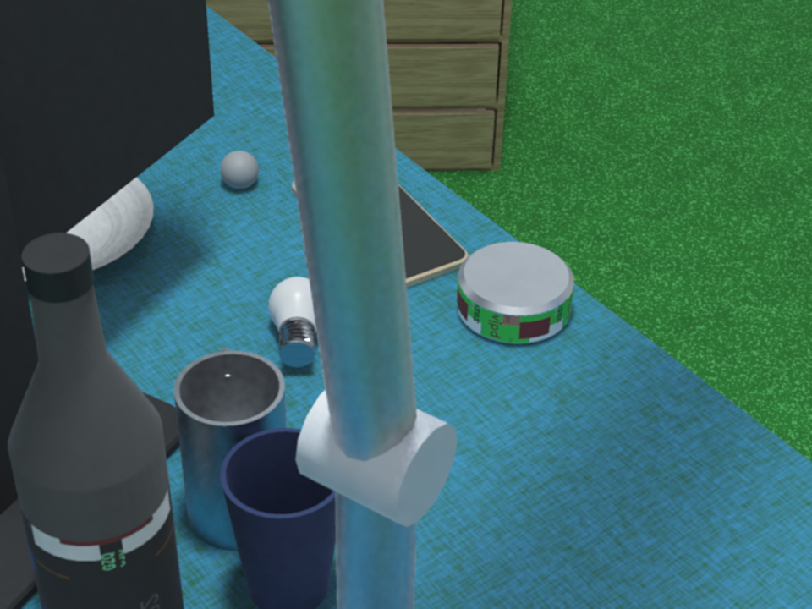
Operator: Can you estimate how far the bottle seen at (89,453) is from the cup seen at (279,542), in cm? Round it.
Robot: About 16 cm
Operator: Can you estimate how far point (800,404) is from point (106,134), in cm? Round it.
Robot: About 141 cm
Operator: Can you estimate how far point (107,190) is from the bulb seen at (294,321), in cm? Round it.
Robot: About 17 cm
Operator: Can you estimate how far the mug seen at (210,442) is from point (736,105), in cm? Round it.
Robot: About 203 cm
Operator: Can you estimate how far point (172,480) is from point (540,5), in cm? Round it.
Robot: About 218 cm
